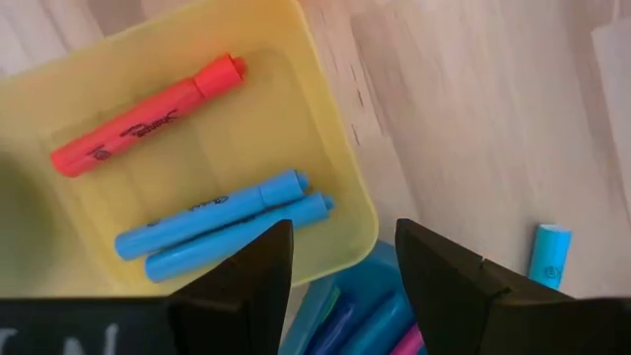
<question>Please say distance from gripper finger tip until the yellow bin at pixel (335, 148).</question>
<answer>10.0 cm</answer>
